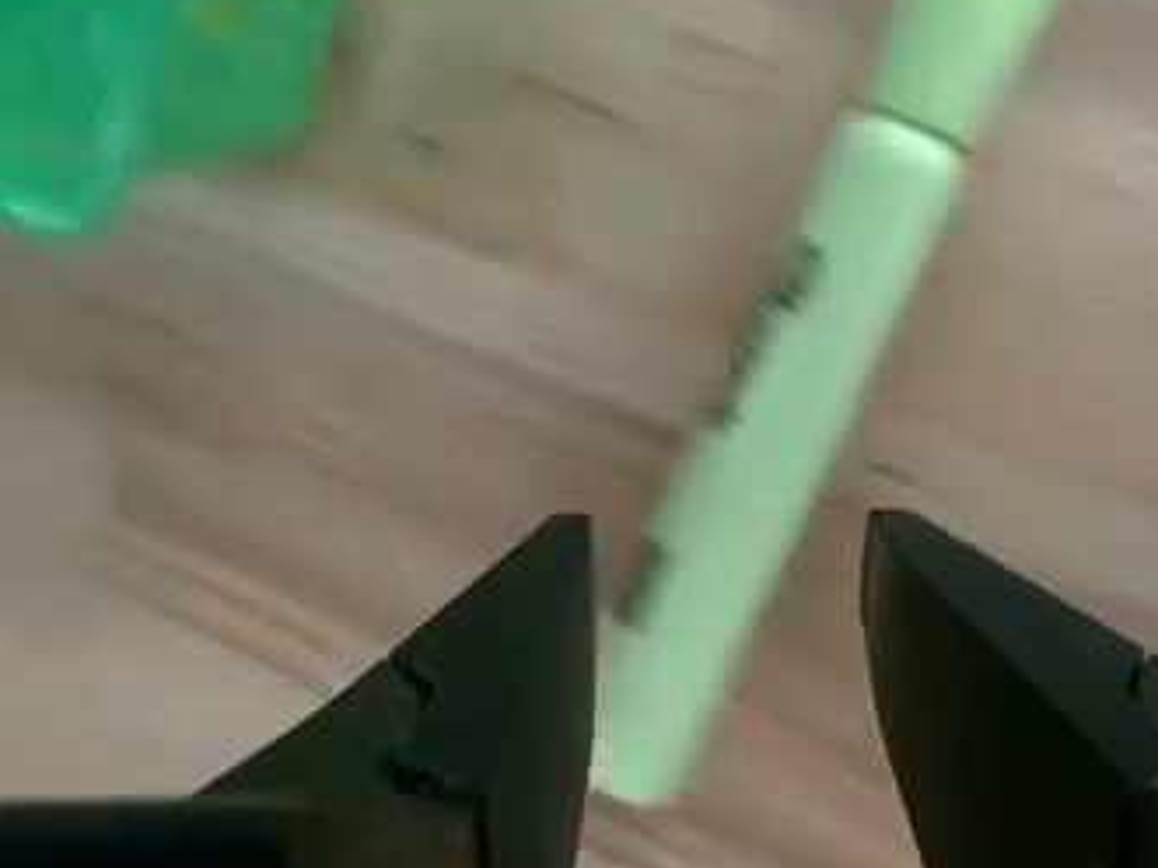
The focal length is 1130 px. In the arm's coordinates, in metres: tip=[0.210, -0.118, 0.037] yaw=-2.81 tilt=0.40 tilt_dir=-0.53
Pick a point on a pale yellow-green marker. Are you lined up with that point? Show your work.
Pale yellow-green marker: pixel (806, 344)
Spot straight below the gripper: (790, 490)
Gap right in the picture ~ 0.002 m
Gap up in the picture ~ 0.017 m
Picture right, in the arm's axes = (cos(yaw), sin(yaw)) = (cos(-2.81), sin(-2.81)) = (-0.946, -0.326)
Picture up, in the arm's axes = (-sin(yaw), cos(yaw)) = (0.326, -0.946)
Move = gap right * picture right + gap up * picture up = 0.002 * (-0.946, -0.326) + 0.017 * (0.326, -0.946) = (0.004, -0.017) m
New position = tip + move = (0.210, -0.118) + (0.004, -0.017) = (0.214, -0.135) m
Distance to move = sqrt(0.004**2 + (-0.017)**2) = 0.017 m
Lined up (within 0.02 m)? 0.017 < 0.02, so yes
